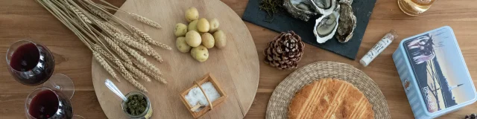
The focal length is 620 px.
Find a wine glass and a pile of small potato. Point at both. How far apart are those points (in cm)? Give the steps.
Wine glass: pixel (36, 67), depth ~ 126.6 cm
Pile of small potato: pixel (198, 35), depth ~ 136.8 cm
Gap across the image ~ 33.5 cm
Depth gap = 136.8 - 126.6 = 10.2 cm
Straight-line distance = sqrt(gap across the image**2 + depth gap**2) = sqrt(33.5**2 + 10.2**2) = 35.0 cm
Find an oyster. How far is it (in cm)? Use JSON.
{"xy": [326, 26], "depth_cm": 142.5}
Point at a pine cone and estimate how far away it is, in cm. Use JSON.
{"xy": [285, 50], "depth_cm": 135.4}
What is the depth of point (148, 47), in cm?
138.0
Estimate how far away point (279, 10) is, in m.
1.459
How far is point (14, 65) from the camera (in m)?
1.286
